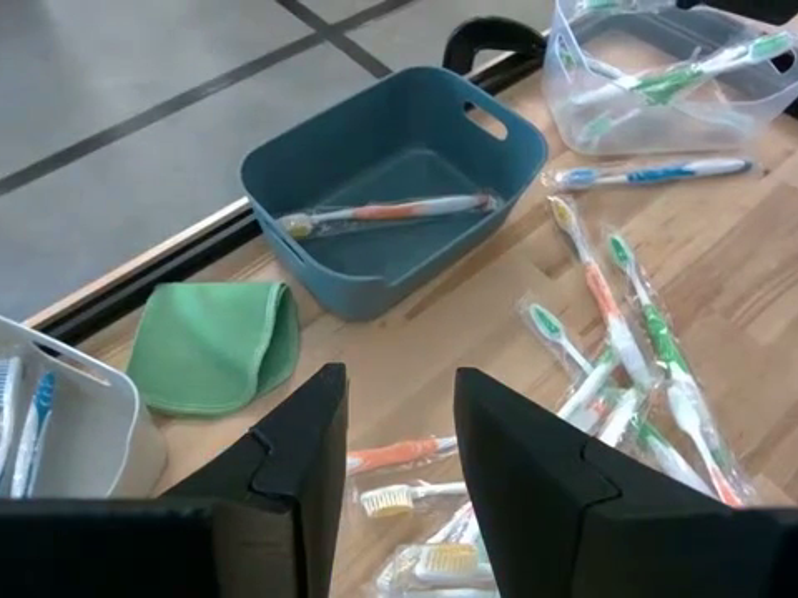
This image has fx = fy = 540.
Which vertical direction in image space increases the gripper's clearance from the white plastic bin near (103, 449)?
up
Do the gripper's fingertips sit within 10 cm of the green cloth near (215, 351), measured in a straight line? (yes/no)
no
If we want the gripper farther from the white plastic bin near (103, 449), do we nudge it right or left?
right
